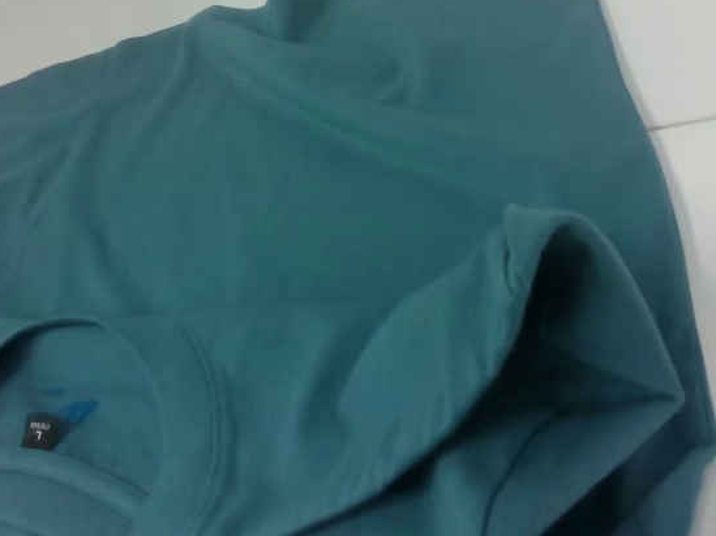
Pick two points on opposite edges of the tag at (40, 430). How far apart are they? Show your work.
True span ≈ 1.6 cm
Opposite edges: (38, 449), (43, 414)
Apparent span = √((43 − 38)² + (449 − 414)²) = 35 px
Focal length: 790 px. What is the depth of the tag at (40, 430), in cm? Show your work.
Distance from the camera = focal length × true span / apparent span = 790 × 1.6 / 35 = 36.1 cm
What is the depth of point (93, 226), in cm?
44.2
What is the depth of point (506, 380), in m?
0.267
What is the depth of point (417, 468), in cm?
25.9
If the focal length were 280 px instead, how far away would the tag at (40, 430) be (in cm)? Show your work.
Distance from the camera = focal length × true span / apparent span = 280 × 1.6 / 35 = 12.8 cm
